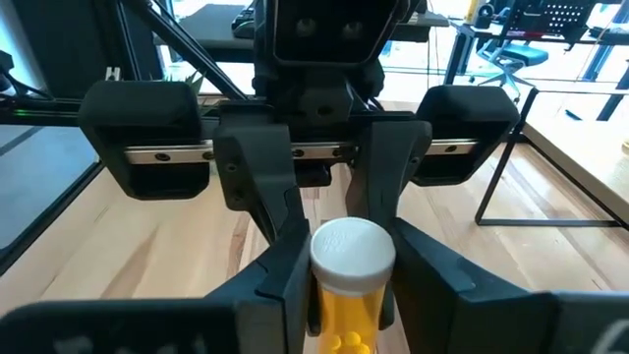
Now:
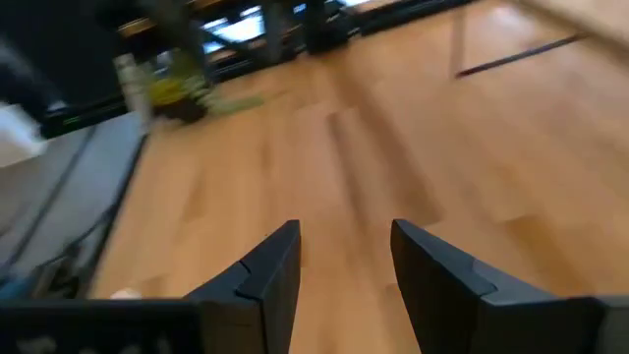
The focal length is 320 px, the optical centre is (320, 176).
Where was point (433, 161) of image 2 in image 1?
hidden
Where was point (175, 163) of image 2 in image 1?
[119, 217]
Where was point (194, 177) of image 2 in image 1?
[134, 246]
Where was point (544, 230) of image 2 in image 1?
out of view
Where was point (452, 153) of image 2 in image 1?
hidden
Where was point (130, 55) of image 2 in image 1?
[121, 70]
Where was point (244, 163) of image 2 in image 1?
[205, 250]
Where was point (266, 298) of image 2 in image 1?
on the gripper
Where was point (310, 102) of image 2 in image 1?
[306, 194]
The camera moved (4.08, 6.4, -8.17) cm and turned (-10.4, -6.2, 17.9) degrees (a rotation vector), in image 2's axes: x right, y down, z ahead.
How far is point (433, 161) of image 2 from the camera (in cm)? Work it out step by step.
Same point in image 1: hidden, so can't triangulate
Depth ≈ 37.0 cm
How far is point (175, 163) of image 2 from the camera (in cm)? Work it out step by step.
Same point in image 1: (119, 217)
Lens distortion: small
Without the rotation = (119, 217) rotated by (10.4, 6.2, -17.9) degrees = (179, 209)
Shift in y = 209 - 163 = 46 px
Pixels from centre = 209 - 176 = 33 px
Depth = (focal length * move down - pixels from centre * move ahead) / shift = (320 * 6.4 - 33 * (-8.17)) / 46 = (2048 - (-269.61)) / 46 = 2317.61 / 46 = 50.4 cm
